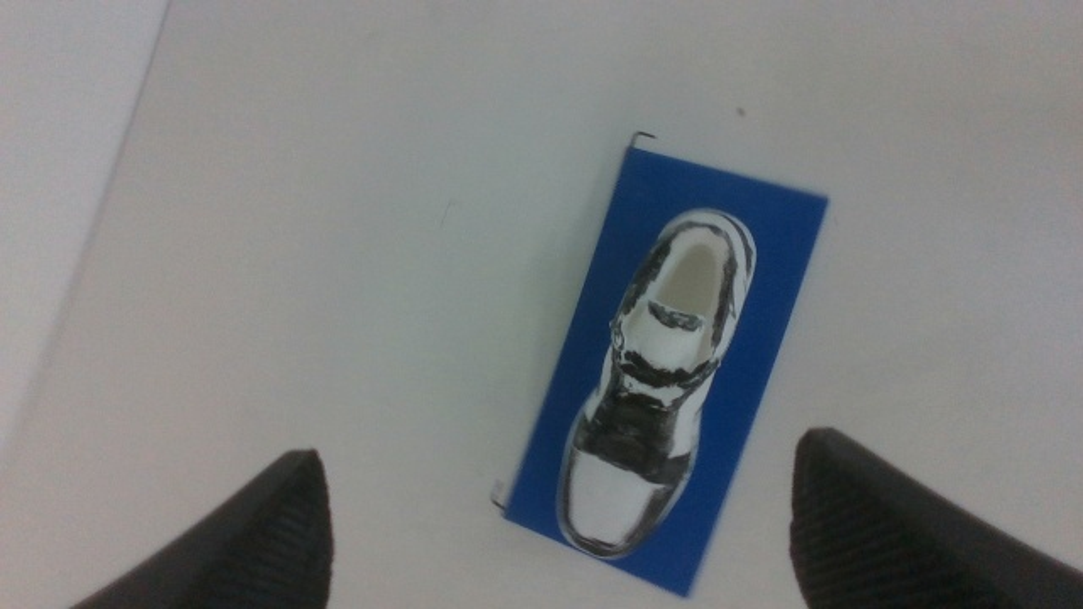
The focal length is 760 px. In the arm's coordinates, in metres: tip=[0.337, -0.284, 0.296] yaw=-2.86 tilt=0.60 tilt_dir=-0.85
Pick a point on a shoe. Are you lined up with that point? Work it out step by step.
Shoe: pixel (659, 389)
Spot straight below the gripper: (714, 442)
Offset right in the picture: about -0.016 m
Offset up in the picture: about 0.023 m
Picture right, in the arm's axes = (cos(yaw), sin(yaw)) = (cos(-2.86), sin(-2.86)) = (-0.961, -0.278)
Picture up, in the arm's axes = (-sin(yaw), cos(yaw)) = (0.278, -0.961)
Move = offset right * picture right + offset up * picture up = -0.016 * (-0.961, -0.278) + 0.023 * (0.278, -0.961) = (0.022, -0.018) m
Goal = tip + move = (0.337, -0.284) + (0.022, -0.018) = (0.359, -0.302) m
Length of the move = sqrt(0.022^2 + (-0.018)^2) = 0.028 m
Lined up (within 0.02 m)? 0.028 >= 0.02, so no
